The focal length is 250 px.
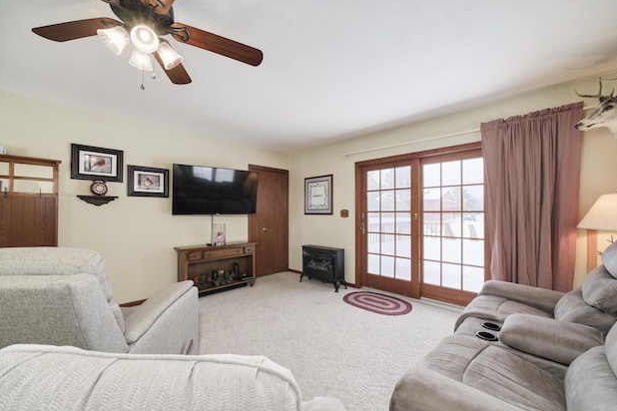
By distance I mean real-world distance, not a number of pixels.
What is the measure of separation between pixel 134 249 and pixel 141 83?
80.6 inches

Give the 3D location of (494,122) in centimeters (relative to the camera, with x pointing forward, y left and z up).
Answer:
(259, -199, 89)

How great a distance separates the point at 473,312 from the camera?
1.72 metres

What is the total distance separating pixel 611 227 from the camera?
67.2 inches

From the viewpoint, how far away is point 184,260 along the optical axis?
332 centimetres

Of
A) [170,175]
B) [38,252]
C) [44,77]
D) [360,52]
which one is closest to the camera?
[38,252]

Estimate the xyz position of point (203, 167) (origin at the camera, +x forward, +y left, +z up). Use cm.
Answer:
(360, 153, 56)

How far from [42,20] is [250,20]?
4.31 feet

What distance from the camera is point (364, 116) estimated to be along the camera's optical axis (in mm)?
3090

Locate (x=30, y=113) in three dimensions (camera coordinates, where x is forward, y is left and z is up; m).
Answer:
(2.65, 2.94, 0.98)

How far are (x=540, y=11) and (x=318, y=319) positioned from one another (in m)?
3.05

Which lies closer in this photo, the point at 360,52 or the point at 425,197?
the point at 360,52

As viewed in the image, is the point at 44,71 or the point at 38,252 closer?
the point at 38,252

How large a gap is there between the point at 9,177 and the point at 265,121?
103 inches

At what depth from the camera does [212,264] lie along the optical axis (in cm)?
391

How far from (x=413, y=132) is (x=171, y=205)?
3537 mm

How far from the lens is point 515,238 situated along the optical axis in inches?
95.1

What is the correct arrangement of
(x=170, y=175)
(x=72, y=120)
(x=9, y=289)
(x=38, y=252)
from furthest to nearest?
(x=170, y=175) → (x=72, y=120) → (x=38, y=252) → (x=9, y=289)

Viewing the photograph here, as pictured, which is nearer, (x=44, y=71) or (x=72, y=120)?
(x=44, y=71)

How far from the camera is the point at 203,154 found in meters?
3.87

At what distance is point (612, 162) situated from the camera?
81.5 inches

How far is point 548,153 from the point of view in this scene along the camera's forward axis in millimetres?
2245

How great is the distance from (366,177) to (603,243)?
2571 millimetres
